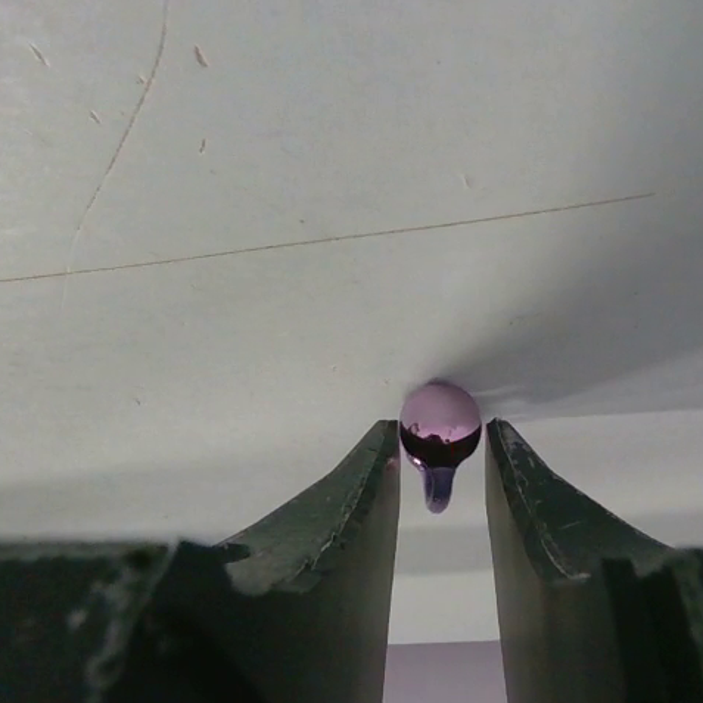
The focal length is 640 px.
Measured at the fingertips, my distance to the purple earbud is 0.4 in.
